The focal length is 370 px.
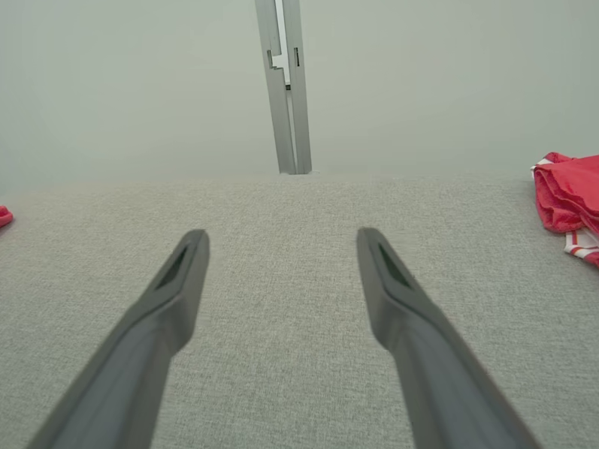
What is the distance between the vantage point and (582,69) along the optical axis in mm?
665

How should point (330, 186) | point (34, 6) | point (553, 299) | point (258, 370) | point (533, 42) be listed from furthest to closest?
point (34, 6)
point (533, 42)
point (330, 186)
point (553, 299)
point (258, 370)

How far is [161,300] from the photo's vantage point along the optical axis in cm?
8.0

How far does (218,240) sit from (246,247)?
0.111 feet

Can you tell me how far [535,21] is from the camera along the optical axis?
63.8cm

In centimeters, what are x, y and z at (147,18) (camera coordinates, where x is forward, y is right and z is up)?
(72.7, -31.5, 43.0)

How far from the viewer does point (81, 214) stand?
0.463 meters

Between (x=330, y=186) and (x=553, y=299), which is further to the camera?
(x=330, y=186)

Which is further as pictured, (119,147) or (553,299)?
(119,147)

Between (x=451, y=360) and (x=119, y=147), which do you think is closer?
(x=451, y=360)

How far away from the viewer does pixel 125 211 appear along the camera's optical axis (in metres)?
0.455

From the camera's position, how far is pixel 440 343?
73 mm

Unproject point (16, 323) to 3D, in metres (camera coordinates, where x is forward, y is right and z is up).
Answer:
(0.299, -0.244, -0.086)

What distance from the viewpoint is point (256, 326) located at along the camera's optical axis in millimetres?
270

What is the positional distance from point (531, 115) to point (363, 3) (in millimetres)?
379

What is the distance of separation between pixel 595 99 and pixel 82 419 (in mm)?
887

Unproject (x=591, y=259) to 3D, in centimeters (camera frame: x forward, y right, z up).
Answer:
(29.5, 22.1, -2.6)

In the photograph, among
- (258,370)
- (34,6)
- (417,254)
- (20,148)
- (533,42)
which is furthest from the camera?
(20,148)

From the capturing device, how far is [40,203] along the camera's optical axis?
52.4 centimetres

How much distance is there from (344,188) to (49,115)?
2.787ft

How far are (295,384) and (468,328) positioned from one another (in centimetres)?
12.0

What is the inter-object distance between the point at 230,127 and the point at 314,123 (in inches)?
7.55

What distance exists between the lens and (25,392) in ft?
0.801
